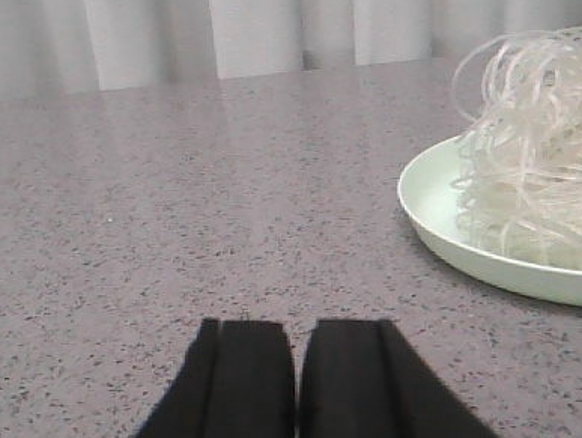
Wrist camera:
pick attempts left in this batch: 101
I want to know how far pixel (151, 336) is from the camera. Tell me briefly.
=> About 29.9 centimetres.
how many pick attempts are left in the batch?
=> There are 101 pick attempts left.
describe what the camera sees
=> A pale plate piled with translucent noodle-like strands sits at the right of a speckled surface, with two dark gripper fingers at the bottom and whitish panels or folds behind.
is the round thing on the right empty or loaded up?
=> loaded up
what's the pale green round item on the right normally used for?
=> It's normally used for holding or serving food.
